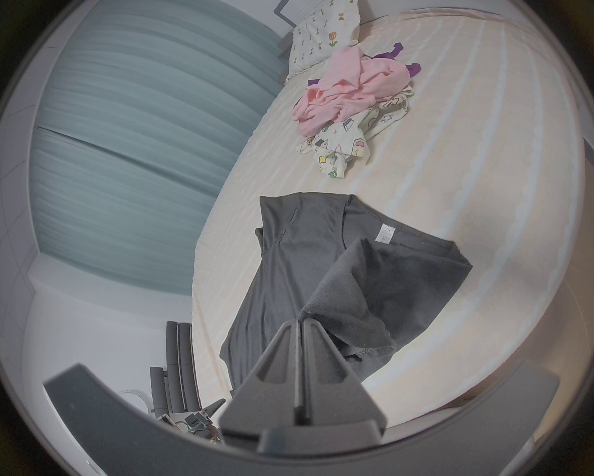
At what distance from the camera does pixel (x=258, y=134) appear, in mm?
It's roughly 878 millimetres from the lens.
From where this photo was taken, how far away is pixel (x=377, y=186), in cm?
That's 23.4 centimetres.
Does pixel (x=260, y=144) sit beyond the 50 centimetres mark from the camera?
yes
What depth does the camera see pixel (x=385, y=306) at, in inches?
About 6.8 inches.
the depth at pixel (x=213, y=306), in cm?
Somewhere near 62.4 centimetres.
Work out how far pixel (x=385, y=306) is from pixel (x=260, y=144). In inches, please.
Around 34.9 inches.
